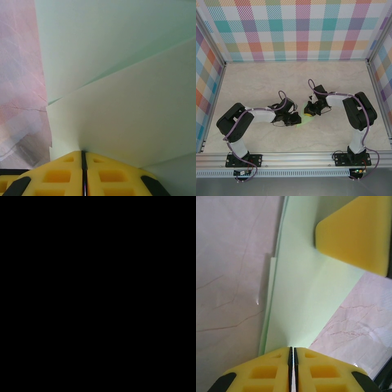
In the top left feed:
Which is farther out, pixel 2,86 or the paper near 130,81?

Out of pixel 2,86 and the paper near 130,81, the one further from the camera is pixel 2,86.

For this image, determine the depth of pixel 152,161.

In this image, the depth of pixel 152,161 is roughly 6.3 cm.

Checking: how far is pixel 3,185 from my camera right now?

The camera sees pixel 3,185 at a depth of 12.5 cm.

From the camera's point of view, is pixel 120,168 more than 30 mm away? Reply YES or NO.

YES.

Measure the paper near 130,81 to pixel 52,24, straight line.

Going straight from the paper near 130,81 to pixel 52,24 covers 3.7 cm.

